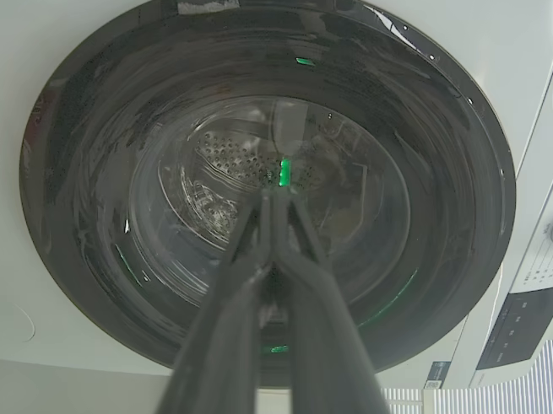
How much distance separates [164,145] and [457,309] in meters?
0.373

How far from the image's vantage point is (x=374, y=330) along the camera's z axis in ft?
1.679

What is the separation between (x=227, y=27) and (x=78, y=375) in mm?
968

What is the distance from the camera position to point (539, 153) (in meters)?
0.404

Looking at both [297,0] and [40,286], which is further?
[40,286]

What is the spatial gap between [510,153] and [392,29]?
0.547 ft

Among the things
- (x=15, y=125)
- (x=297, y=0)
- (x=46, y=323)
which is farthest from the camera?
(x=46, y=323)

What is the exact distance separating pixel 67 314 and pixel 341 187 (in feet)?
1.377

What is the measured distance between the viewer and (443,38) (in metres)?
0.327

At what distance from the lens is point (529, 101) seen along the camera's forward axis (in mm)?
369

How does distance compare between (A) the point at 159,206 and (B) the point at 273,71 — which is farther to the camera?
(A) the point at 159,206

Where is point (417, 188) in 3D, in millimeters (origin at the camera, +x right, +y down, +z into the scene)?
(140, -19, 411)

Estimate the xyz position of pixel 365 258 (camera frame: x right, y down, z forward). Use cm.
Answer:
(10.4, 6.0, 49.7)

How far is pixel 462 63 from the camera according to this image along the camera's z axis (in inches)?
13.44

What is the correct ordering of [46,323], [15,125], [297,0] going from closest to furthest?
[297,0] < [15,125] < [46,323]

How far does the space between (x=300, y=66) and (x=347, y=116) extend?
70mm

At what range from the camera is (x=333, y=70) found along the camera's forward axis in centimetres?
33.8

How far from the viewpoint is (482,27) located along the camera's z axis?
0.323m

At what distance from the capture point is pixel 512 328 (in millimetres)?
595

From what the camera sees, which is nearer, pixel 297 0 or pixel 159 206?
pixel 297 0

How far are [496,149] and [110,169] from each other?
0.369 meters

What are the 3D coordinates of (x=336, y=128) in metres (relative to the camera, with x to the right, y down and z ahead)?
(0.059, -0.079, 0.408)

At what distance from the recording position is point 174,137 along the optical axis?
0.423 meters
